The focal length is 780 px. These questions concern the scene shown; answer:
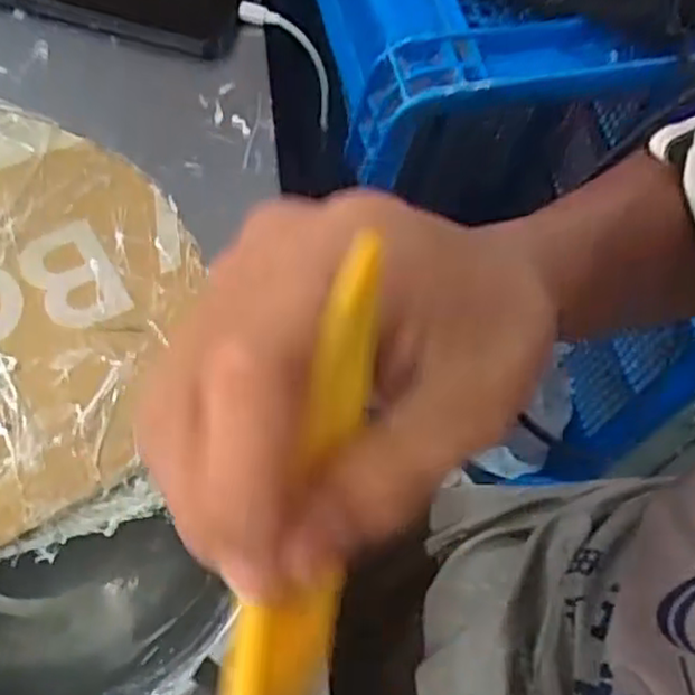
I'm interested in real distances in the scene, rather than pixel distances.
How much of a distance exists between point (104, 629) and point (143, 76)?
12.36 inches

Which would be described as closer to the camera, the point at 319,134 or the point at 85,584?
the point at 85,584

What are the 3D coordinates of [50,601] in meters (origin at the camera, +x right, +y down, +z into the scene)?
(-0.119, 0.102, 0.290)

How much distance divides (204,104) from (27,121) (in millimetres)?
140

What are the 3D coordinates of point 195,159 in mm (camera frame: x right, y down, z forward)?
(-84, -100, 434)

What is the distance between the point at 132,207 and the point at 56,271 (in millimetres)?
41

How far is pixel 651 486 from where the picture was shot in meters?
0.484

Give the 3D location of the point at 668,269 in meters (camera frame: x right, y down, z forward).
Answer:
(0.123, -0.028, 0.345)

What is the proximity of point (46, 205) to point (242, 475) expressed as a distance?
0.712ft

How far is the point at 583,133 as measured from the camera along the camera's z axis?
0.557 metres

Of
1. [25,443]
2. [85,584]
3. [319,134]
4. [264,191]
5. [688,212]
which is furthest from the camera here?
[319,134]

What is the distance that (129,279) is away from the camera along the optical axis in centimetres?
30.3

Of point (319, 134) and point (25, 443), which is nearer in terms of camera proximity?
point (25, 443)

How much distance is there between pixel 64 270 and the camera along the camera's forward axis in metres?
0.300

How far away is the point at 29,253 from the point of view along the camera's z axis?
0.985ft

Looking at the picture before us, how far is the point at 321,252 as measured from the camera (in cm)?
15.9

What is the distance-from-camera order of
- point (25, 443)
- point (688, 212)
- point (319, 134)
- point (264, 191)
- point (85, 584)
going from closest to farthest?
point (25, 443), point (85, 584), point (688, 212), point (264, 191), point (319, 134)

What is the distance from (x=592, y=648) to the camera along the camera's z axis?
384mm

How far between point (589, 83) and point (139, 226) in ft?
1.033

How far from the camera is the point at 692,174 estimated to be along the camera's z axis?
335mm

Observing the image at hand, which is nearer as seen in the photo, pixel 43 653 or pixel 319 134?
pixel 43 653

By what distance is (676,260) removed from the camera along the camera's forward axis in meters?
0.345
